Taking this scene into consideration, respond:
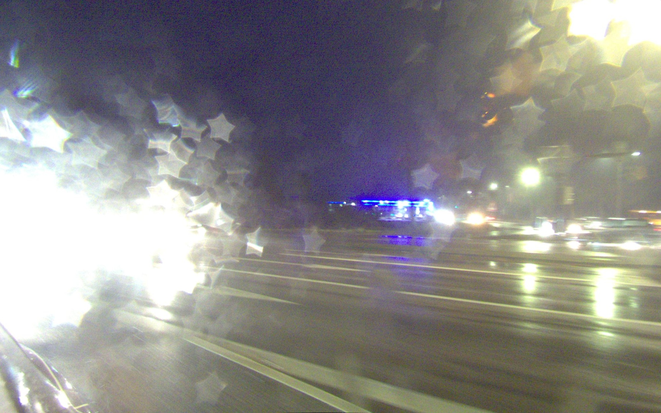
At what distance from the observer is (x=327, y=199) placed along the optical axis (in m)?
36.2

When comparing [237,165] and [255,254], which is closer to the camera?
[255,254]

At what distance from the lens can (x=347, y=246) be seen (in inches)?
561

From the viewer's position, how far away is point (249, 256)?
1094cm

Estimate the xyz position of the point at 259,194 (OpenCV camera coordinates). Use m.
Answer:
(-9.04, -1.45, 46.90)

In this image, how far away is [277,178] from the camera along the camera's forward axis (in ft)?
158

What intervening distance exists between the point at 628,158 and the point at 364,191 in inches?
1829

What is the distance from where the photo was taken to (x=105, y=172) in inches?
2556

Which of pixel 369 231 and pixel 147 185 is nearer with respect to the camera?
pixel 369 231

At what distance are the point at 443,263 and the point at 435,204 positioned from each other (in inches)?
1231

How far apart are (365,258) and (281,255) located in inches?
106

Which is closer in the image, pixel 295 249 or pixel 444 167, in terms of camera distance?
pixel 295 249

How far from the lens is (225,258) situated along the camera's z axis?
34.4 ft

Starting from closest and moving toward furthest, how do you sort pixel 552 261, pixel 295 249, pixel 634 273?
pixel 634 273 → pixel 552 261 → pixel 295 249

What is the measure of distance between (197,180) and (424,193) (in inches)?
1342

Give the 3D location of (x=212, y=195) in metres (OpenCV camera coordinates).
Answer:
(-16.88, -1.45, 51.55)

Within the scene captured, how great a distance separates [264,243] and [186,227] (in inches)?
181

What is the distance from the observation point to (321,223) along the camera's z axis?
33.4 metres

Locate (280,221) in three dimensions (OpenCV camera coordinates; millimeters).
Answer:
(-4665, 1611, 35288)

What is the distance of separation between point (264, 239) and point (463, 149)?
3801 centimetres

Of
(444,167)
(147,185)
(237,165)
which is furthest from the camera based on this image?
(147,185)

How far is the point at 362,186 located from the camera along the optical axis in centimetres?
6656

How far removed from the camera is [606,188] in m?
60.9
